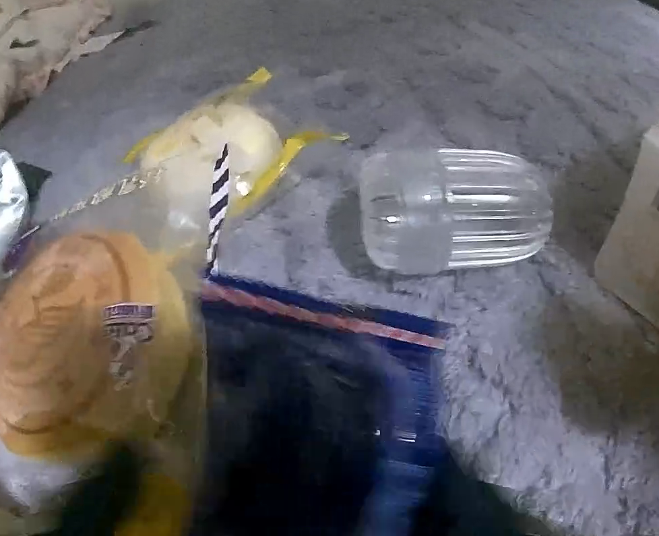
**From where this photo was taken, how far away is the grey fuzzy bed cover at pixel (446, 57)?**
10.0 inches.

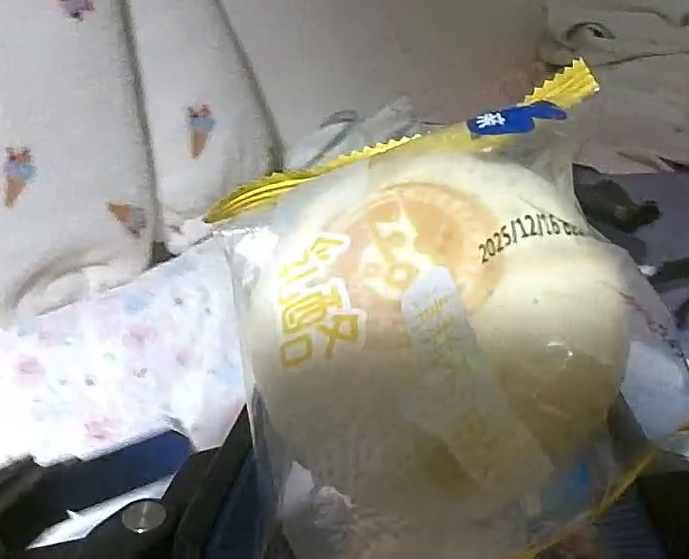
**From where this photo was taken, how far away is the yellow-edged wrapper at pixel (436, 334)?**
3.4 inches.

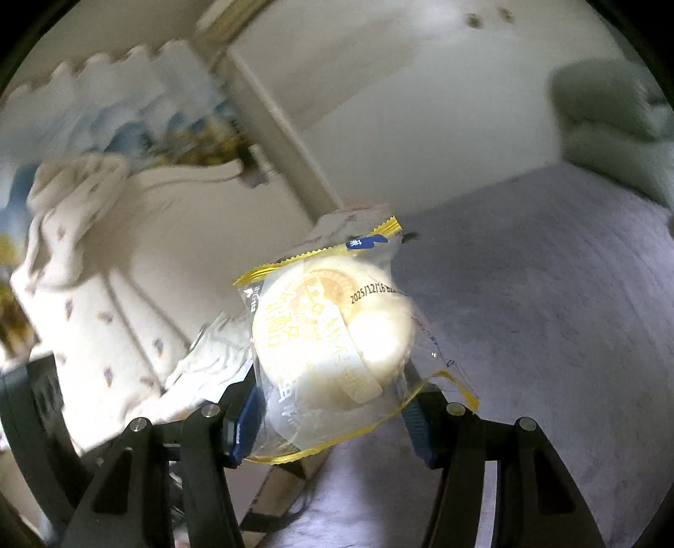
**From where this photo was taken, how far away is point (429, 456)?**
2.5 inches.

